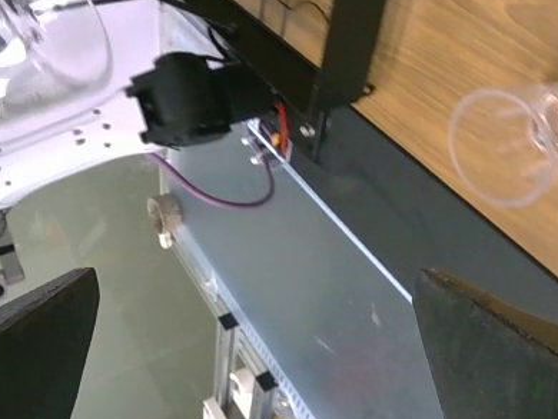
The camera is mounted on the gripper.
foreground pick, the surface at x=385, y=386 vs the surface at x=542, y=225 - the surface at x=542, y=225
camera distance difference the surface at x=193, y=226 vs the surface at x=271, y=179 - 13.5 inches
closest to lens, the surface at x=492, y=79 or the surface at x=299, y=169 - the surface at x=492, y=79
